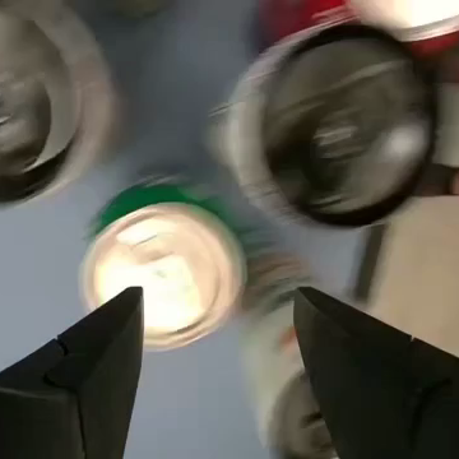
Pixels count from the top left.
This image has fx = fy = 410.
(1) Q: how far are the fingertips from the green-rimmed can seen at (161, 265)? I need it in m.
Solution: The gap from the gripper tips to the green-rimmed can seen at (161, 265) is around 0.051 meters.
